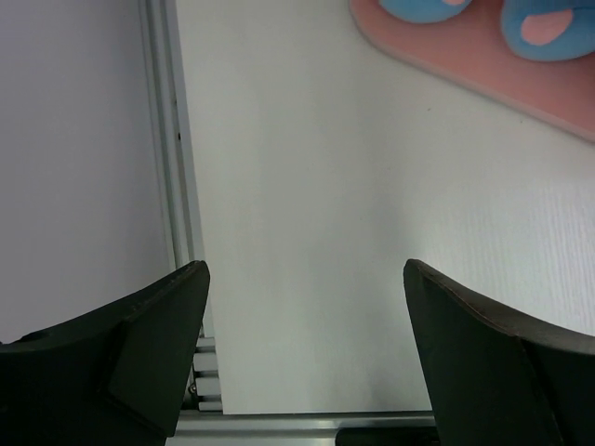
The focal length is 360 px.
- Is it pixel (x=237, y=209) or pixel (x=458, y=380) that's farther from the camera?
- Pixel (x=237, y=209).
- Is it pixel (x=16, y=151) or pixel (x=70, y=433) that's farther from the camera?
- Pixel (x=16, y=151).
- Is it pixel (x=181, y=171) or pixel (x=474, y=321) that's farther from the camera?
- Pixel (x=181, y=171).
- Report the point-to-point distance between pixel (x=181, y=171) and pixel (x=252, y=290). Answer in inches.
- 6.9 in.
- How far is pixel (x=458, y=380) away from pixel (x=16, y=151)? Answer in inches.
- 14.3 in.
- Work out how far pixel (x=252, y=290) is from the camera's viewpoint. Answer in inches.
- 16.1 in.
